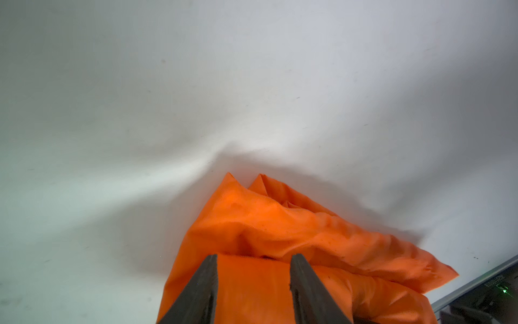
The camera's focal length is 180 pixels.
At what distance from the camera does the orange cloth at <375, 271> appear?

Around 20.1 cm

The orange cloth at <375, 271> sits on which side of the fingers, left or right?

Right

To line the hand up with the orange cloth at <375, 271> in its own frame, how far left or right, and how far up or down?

Right by 13.2 cm, down by 10.7 cm

